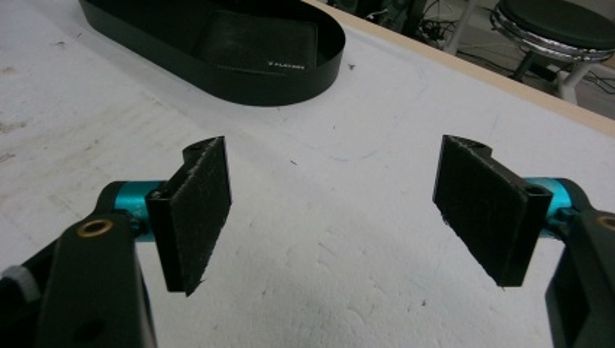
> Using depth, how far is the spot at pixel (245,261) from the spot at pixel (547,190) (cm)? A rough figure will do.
Just about 14 cm.
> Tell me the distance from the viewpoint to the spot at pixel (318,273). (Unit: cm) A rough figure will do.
17 cm from the camera.
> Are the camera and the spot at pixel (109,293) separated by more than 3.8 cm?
yes
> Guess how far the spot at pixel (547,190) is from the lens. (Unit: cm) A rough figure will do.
Estimated at 7 cm.
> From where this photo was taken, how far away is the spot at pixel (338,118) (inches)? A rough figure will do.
About 10 in from the camera.
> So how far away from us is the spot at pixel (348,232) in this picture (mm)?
About 192 mm.
